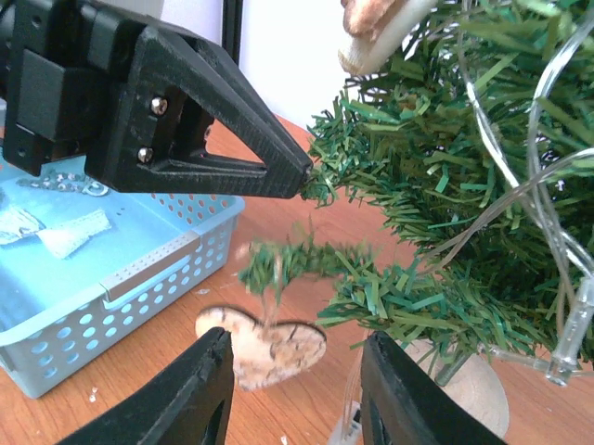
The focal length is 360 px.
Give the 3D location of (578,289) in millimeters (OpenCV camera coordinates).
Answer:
(63, 15, 81)

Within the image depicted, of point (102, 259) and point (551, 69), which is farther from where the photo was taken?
point (102, 259)

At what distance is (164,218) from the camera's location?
0.412 meters

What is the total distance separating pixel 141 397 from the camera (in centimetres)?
6.0

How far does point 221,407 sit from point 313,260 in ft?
0.258

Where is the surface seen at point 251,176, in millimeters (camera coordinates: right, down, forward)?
(-19, -19, 155)

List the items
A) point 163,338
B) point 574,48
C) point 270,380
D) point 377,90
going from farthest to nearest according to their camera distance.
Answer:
point 163,338
point 270,380
point 377,90
point 574,48

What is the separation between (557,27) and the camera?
0.236 feet

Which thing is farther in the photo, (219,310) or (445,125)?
(219,310)

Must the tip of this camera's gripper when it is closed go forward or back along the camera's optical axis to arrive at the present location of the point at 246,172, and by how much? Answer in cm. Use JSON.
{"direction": "forward", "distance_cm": 6.0}

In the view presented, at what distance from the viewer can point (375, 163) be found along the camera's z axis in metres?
0.183

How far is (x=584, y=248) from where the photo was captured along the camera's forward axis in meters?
0.079

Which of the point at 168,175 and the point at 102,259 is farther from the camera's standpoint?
the point at 102,259

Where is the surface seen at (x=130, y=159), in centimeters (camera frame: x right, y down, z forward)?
(-6.8, -2.5, 14.8)

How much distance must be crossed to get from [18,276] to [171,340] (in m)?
0.153

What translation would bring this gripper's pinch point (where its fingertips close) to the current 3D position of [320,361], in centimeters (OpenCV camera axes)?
(1.9, 8.8, 21.5)

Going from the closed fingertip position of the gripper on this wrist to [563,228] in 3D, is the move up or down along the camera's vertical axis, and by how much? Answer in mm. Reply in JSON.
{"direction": "up", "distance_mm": 31}

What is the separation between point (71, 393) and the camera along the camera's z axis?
25.6cm

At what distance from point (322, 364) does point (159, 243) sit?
20.8cm

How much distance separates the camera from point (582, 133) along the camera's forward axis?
0.073m

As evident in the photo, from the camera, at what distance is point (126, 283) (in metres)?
0.241

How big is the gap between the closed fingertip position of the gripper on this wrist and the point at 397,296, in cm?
3.0

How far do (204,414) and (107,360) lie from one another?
0.251m

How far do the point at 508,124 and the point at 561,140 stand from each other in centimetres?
1.4

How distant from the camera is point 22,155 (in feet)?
0.430

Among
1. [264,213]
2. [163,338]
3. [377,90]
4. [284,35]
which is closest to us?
[377,90]

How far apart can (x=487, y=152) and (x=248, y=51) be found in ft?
2.507
